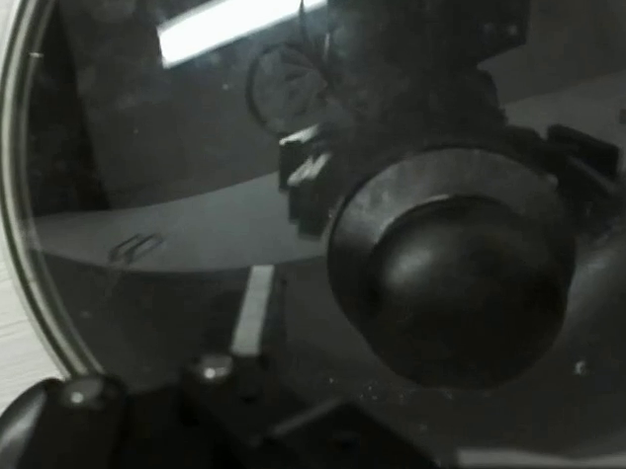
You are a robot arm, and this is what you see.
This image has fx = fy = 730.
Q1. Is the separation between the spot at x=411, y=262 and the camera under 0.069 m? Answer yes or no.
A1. No

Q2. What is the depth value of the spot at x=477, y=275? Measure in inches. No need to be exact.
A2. 6 in

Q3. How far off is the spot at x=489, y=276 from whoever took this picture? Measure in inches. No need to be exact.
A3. 6 in

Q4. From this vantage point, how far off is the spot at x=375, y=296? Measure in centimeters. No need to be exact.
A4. 16 cm

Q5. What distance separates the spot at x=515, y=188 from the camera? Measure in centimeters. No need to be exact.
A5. 16 cm

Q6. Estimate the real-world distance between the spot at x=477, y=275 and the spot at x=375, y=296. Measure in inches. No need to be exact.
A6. 1 in

